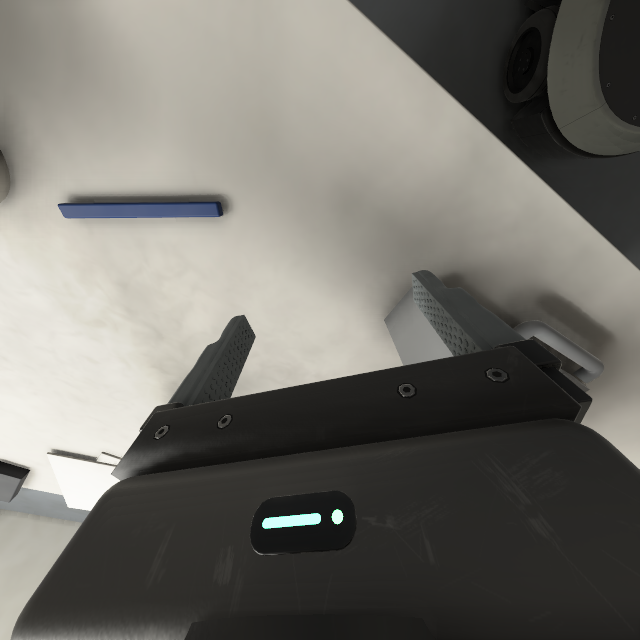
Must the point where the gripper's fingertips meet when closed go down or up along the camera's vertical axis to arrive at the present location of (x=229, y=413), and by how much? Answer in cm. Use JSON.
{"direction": "down", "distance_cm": 3.6}

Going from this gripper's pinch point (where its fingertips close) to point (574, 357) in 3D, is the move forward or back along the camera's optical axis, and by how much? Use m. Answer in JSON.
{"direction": "forward", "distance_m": 0.097}

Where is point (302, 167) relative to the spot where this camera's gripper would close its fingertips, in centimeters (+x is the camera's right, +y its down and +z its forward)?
(-1.9, -11.8, 3.6)

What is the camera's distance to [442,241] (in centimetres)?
21.9

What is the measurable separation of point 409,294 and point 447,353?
92 millimetres

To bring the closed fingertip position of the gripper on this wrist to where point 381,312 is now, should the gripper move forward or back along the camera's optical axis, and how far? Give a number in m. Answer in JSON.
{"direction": "forward", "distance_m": 0.109}

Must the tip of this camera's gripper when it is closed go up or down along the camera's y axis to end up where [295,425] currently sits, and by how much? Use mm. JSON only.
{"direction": "down", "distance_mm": 35}

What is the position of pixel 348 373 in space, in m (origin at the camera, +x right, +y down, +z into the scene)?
(0.039, 0.074, 0.314)

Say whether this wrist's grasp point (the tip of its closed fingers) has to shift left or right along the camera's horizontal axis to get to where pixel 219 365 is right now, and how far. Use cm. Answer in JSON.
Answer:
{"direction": "left", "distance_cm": 5.6}

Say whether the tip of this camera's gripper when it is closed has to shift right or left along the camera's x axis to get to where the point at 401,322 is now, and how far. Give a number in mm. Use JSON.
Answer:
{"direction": "right", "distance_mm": 79}

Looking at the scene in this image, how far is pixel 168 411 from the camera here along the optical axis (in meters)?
0.074

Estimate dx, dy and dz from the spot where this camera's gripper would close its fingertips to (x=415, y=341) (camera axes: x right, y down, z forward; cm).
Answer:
(8.0, 2.7, 5.0)

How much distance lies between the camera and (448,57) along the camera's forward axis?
2.164ft

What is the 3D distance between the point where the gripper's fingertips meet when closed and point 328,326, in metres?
0.122

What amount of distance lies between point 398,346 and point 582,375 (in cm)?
24.2

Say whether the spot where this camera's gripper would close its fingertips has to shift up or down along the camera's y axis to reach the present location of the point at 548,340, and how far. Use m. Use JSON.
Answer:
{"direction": "down", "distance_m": 0.030}

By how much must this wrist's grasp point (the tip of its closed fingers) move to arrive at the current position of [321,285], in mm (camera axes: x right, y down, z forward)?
(-3, -29, 92)

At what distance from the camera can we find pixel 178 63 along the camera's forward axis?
6.20 inches

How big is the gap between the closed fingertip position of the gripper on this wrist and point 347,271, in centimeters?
9.7
